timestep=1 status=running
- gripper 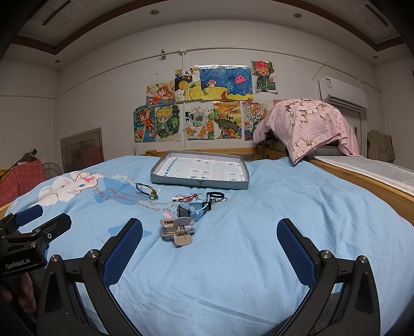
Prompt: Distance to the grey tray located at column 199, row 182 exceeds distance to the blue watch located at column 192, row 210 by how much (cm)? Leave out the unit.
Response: 19.9

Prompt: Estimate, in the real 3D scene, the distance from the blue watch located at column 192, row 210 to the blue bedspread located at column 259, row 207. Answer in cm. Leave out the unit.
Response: 14.3

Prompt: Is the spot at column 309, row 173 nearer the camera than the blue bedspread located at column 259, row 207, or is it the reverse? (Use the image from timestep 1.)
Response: blue bedspread located at column 259, row 207

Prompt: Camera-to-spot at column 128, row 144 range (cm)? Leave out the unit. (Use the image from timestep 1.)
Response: 152.9

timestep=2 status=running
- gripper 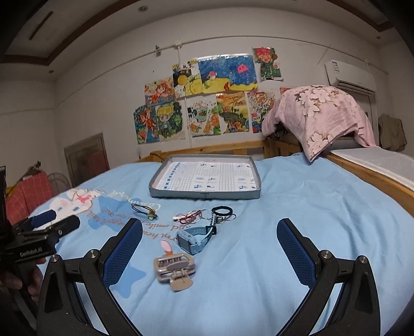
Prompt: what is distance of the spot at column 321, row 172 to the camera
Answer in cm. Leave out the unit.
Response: 44.0

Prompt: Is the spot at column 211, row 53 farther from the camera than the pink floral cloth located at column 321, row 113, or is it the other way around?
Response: spot at column 211, row 53

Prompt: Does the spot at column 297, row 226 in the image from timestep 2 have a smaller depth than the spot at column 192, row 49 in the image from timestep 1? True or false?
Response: true

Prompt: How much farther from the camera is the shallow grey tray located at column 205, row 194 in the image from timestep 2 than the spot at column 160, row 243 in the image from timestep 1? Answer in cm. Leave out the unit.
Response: 21.2

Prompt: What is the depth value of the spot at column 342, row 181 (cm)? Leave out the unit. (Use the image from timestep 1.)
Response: 35.8

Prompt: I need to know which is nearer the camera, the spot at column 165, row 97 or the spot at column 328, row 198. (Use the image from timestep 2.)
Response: spot at column 328, row 198

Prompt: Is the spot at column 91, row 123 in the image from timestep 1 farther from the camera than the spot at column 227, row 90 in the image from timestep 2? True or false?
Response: true

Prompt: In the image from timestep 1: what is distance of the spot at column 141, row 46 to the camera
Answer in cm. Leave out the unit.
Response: 125.5

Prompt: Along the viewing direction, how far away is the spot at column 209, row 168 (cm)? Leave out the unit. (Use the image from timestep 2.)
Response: 63.3

